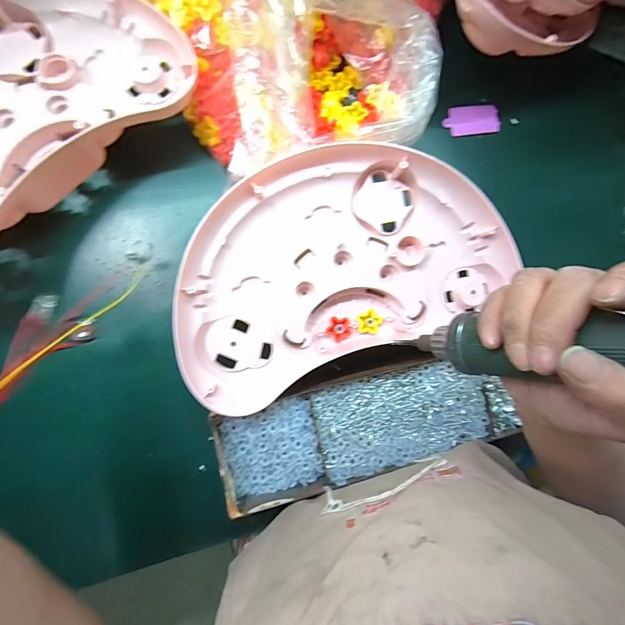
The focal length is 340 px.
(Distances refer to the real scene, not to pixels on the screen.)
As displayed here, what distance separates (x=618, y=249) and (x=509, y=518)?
0.470 metres

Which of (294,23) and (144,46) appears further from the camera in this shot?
(144,46)

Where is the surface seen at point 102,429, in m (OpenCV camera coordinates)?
(-0.221, 0.124, 0.356)

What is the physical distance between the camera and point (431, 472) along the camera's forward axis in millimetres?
259

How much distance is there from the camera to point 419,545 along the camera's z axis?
19.6 cm

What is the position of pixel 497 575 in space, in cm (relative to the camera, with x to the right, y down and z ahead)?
(9.5, 13.4, 17.2)

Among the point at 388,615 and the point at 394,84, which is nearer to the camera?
the point at 388,615

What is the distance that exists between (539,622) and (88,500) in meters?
0.398

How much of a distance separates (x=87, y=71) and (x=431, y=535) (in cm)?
49.2

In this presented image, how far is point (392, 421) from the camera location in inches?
13.89

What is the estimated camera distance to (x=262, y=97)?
0.305 meters

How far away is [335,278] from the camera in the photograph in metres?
0.348

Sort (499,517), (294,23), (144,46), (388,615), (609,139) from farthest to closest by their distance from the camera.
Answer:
(609,139) > (144,46) > (294,23) > (499,517) > (388,615)

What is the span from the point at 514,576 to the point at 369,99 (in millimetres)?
429

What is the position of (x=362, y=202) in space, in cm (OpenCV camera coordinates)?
(5.2, -11.5, 35.1)

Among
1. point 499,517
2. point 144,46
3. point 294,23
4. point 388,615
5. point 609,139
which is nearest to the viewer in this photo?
point 388,615

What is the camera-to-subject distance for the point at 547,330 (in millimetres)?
162

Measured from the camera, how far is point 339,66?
38.7 cm

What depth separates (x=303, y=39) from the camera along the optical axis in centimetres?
30.7

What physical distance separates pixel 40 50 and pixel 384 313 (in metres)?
0.437

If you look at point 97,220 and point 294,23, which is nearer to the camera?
point 294,23

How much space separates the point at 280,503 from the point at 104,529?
0.197 meters

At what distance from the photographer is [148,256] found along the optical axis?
360mm
